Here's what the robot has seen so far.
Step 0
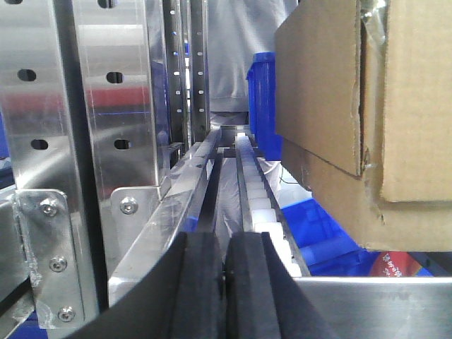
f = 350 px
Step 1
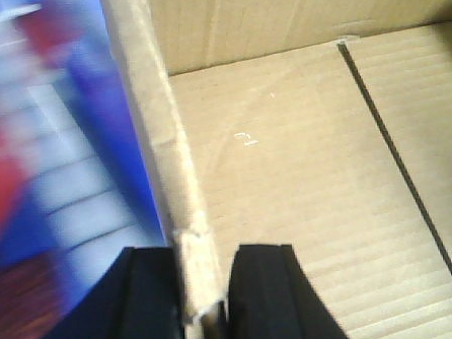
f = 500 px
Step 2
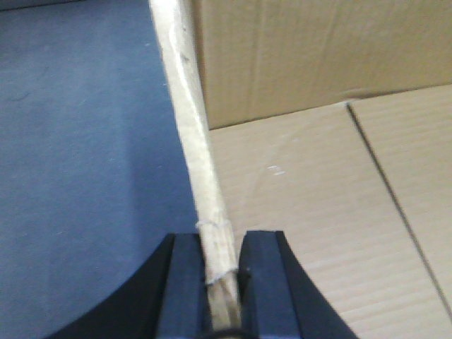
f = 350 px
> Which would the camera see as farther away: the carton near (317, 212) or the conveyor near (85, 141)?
the conveyor
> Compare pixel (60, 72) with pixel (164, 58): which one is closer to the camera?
pixel (164, 58)
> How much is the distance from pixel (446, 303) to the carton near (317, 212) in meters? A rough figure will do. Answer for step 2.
0.11 m
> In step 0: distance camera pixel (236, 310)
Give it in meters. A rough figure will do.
0.07 m
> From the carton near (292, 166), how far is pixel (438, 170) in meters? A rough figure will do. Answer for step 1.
0.09 m
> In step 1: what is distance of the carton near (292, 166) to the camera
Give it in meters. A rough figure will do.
0.31 m
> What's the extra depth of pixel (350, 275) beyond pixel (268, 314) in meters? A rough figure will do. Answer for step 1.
0.21 m
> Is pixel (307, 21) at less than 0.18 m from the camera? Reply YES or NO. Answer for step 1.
NO
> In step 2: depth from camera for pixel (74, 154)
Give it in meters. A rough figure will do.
0.49 m
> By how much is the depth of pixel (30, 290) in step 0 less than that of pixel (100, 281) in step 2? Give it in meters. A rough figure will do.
0.10 m
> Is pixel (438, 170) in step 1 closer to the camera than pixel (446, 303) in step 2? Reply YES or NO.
NO
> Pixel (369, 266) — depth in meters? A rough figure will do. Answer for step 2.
0.27 m
